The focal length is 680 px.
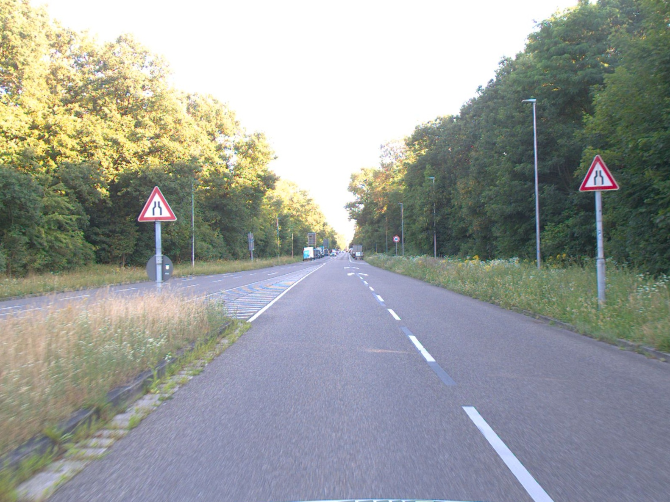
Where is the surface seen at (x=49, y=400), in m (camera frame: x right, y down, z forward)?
(-2.46, 1.23, 5.98)

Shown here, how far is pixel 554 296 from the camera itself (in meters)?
16.5

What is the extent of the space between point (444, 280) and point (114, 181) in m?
36.2

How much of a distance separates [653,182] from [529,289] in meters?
5.45

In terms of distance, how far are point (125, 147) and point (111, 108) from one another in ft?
13.8

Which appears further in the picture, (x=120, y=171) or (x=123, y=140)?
(x=120, y=171)

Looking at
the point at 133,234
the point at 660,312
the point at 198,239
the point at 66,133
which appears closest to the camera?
the point at 660,312

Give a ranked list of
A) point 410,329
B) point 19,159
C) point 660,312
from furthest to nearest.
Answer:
point 19,159, point 410,329, point 660,312

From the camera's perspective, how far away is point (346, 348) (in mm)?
10859

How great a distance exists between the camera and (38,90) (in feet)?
153

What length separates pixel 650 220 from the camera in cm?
2230

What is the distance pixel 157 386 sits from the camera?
25.3 ft

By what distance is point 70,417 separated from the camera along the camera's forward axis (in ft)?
18.7

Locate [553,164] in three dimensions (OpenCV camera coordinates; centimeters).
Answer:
(1109, -416, 3432)

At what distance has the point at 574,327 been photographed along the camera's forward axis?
14.3 meters

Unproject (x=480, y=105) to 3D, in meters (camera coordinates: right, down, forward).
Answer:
(11.36, -10.88, 53.06)

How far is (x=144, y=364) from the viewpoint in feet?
26.8

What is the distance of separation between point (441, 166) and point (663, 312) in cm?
6523

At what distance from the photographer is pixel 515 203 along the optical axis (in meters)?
35.9

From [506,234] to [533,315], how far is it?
23.7 metres

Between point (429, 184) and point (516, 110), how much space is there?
33.6 m

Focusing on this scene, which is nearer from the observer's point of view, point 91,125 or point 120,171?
point 91,125

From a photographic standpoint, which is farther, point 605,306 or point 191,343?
point 605,306
